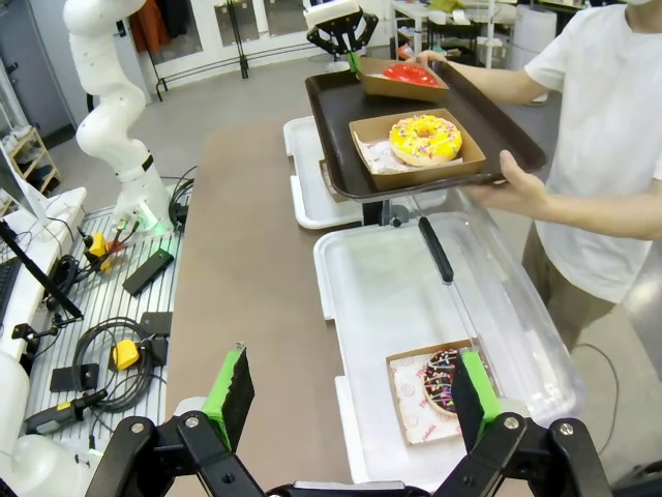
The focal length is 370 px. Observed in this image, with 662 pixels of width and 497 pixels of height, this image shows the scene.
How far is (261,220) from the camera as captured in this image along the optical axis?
2.515ft

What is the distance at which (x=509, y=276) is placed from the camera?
1.858ft

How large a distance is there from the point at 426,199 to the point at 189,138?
260.7 centimetres

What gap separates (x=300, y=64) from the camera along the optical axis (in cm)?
363.2

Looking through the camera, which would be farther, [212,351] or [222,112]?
[222,112]

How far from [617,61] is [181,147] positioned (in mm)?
2886

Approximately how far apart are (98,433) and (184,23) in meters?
4.03

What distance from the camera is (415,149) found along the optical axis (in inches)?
18.33

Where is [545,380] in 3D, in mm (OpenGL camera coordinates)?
(302, -174, -447)

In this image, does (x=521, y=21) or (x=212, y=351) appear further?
(x=521, y=21)

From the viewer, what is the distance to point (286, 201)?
798 millimetres

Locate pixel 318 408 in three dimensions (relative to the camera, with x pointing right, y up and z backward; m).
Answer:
(-0.018, -0.210, -0.491)

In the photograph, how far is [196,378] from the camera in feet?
1.77

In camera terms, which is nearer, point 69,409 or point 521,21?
point 69,409

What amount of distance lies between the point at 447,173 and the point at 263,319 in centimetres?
36.4

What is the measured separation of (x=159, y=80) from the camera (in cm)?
355.9

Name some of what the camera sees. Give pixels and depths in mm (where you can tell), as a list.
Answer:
- yellow donut [426, 136]: 486 mm
- sprinkled chocolate donut [445, 381]

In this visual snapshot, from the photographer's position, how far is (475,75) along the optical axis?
24.72 inches
